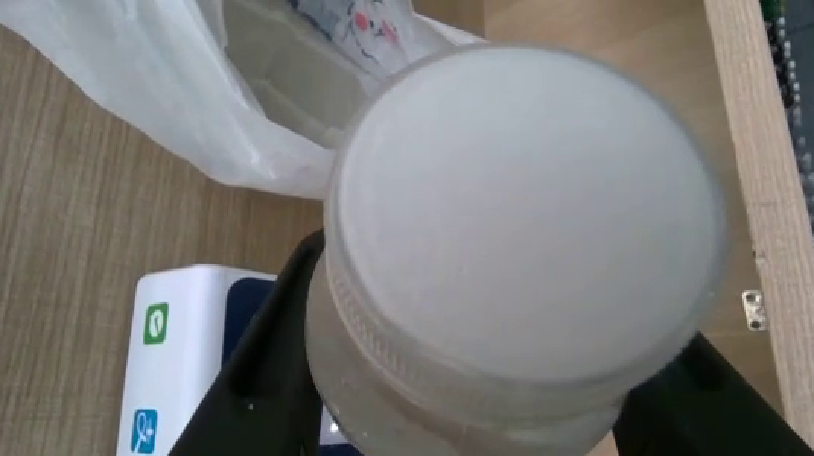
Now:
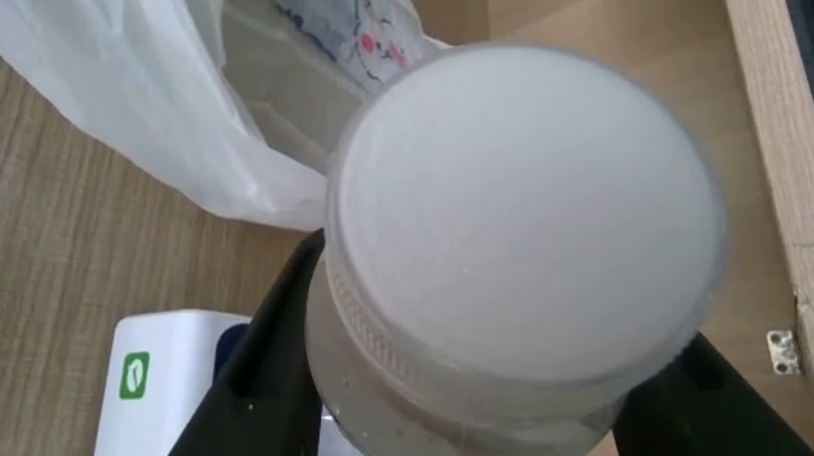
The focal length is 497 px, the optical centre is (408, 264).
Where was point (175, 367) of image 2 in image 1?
[191, 314]
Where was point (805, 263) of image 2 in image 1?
[758, 218]
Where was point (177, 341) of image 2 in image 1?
[192, 293]
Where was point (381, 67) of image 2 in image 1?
[375, 46]
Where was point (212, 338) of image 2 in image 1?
[223, 289]
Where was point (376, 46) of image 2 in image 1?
[369, 24]
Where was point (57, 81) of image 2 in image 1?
[79, 63]
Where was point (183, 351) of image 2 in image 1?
[197, 301]
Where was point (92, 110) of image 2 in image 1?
[110, 88]
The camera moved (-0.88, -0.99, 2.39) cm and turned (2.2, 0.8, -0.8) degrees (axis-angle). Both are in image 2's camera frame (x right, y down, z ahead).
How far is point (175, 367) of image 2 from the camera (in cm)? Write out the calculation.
Same point in image 1: (191, 314)
Lens distortion: small
With the camera's turn undone = (191, 314) rotated by (-2.2, -0.8, 0.8) degrees = (181, 331)
Parallax in y = 331 − 367 = -36 px
Pixels from centre = 331 − 264 = 67 px
Depth = (focal length × move down − pixels from centre × move ahead) / parallax = (497 × (-0.99) − 67 × 2.39) / (-36) = (-492.03 − 160.13) / (-36) = -652.16 / (-36) = 18.1 cm
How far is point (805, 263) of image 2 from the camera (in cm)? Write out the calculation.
Same point in image 1: (758, 218)
Lens distortion: small
With the camera's turn undone = (758, 218) rotated by (-2.2, -0.8, 0.8) degrees = (747, 242)
Parallax in x = 747 − 805 = -58 px
Pixels from centre = 747 − 408 = 339 px
Depth = (focal length × move right − pixels from centre × move ahead) / parallax = (497 × (-0.88) − 339 × 2.39) / (-58) = (-437.36 − 810.21) / (-58) = -1247.57 / (-58) = 21.5 cm
